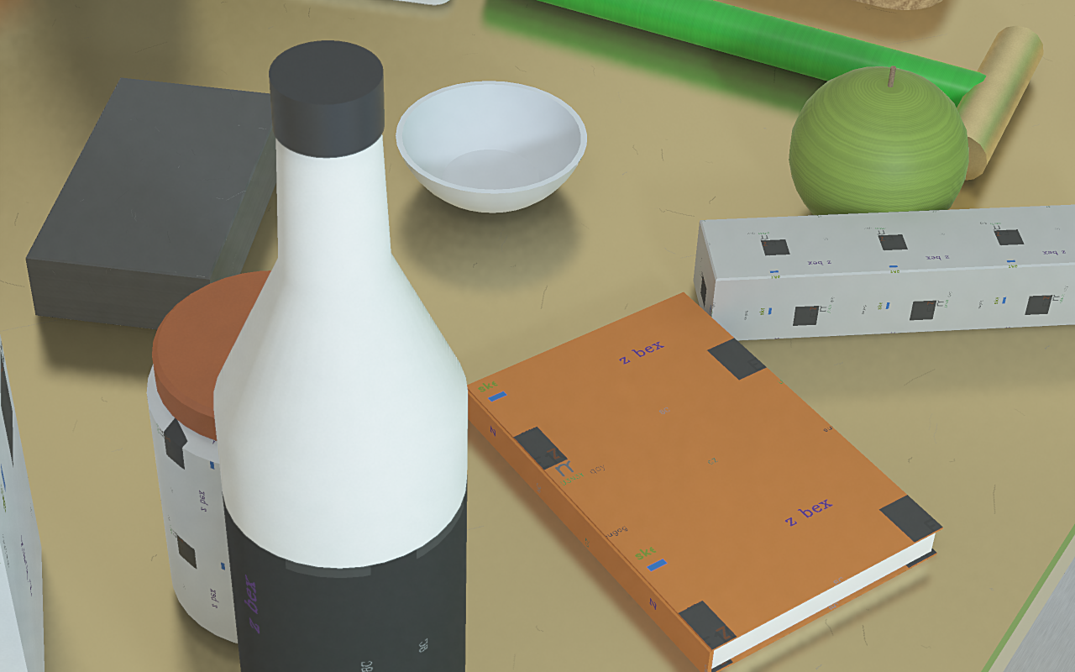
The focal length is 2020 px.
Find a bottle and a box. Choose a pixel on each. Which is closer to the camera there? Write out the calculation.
Bottle: pixel (341, 409), depth ≈ 57.2 cm
Box: pixel (155, 203), depth ≈ 91.8 cm
Comparison: 57.2 < 91.8
Closer: bottle
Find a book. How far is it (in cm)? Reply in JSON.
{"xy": [700, 480], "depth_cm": 82.2}
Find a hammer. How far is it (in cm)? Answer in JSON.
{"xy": [841, 54], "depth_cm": 104.9}
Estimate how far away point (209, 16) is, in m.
1.098
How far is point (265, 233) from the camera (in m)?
0.959
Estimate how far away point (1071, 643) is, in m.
1.888
